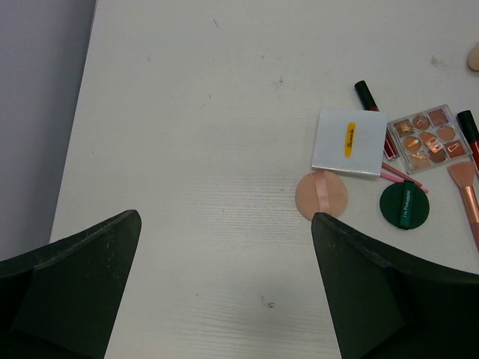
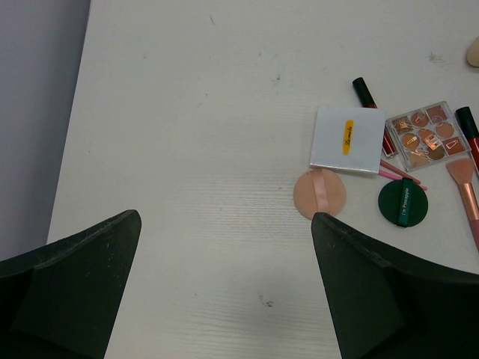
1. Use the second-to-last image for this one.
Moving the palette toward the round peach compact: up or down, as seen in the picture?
Down.
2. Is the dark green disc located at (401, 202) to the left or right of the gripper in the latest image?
Right.
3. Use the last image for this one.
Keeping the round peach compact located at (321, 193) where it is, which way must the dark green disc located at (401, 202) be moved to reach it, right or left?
Left.
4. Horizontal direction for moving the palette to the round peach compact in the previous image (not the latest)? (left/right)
Left.
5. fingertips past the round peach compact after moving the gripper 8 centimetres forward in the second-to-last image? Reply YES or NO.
NO.
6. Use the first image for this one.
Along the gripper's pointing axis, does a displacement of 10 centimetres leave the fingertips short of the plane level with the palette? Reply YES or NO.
YES.
